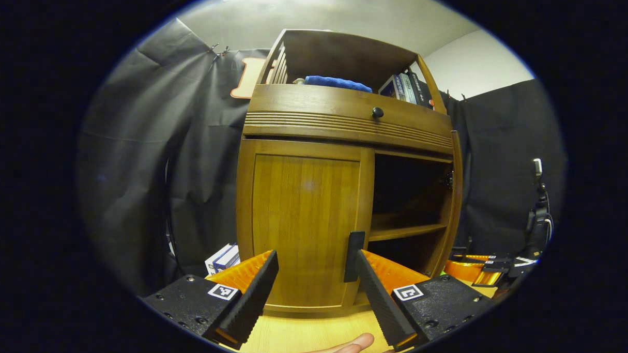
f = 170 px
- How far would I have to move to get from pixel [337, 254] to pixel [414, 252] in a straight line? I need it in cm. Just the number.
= 38.4
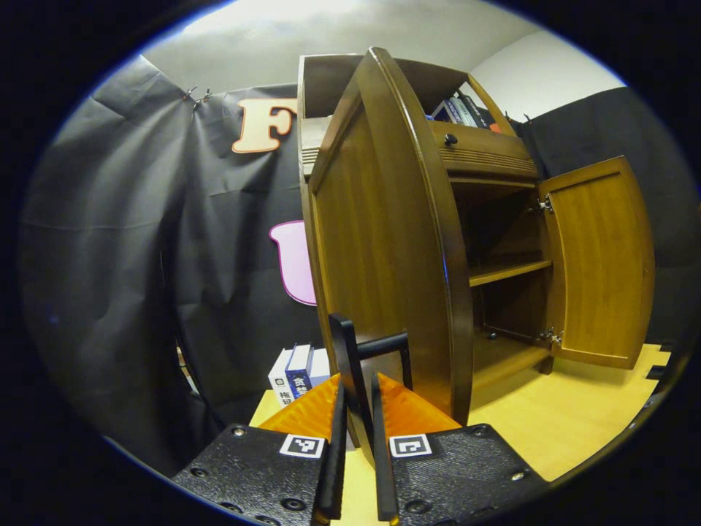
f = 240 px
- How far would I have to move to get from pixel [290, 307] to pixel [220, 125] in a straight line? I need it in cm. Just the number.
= 80.6
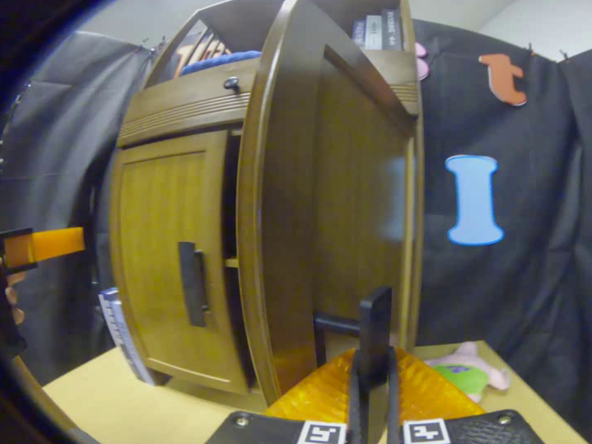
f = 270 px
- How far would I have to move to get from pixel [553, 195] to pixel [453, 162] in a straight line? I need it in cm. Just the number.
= 39.0
